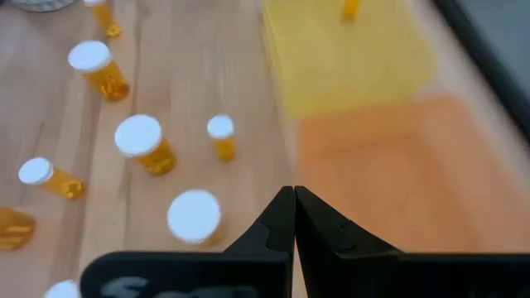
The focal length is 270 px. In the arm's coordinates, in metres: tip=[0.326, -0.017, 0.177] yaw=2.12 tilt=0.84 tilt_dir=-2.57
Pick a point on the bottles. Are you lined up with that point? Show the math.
Bottles: at (146, 145)
Going straight down, the gripper lands at: (280, 253)
Error right in the picture ≈ -0.129 m
Error up in the picture ≈ 0.088 m
Picture right, in the arm's axes = (cos(yaw), sin(yaw)) = (cos(2.12), sin(2.12)) = (-0.522, 0.853)
Picture up, in the arm's axes = (-sin(yaw), cos(yaw)) = (-0.853, -0.522)
Move = error right * picture right + error up * picture up = -0.129 * (-0.522, 0.853) + 0.088 * (-0.853, -0.522) = (-0.008, -0.156) m
Goal = tip + move = (0.326, -0.017) + (-0.008, -0.156) = (0.318, -0.173) m
Length of the move = sqrt((-0.008)^2 + (-0.156)^2) = 0.156 m
Lined up (within 0.02 m)? 0.156 >= 0.02, so no
